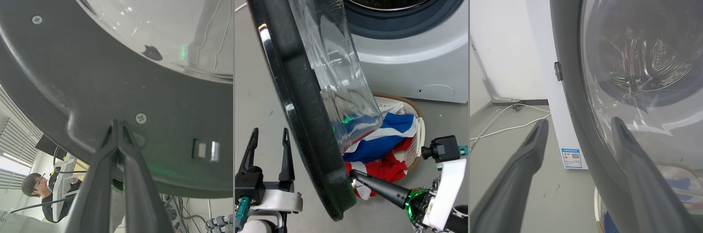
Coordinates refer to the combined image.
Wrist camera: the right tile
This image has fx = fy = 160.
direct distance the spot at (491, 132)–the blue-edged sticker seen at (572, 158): 64.9 centimeters
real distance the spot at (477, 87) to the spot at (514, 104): 25.5 centimeters
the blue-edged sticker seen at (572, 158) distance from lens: 61.7 centimeters
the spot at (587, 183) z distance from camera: 62.7 centimeters
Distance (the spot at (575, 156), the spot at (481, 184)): 43.7 centimeters
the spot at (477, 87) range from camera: 105.8 centimeters
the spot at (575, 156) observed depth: 60.7 centimeters
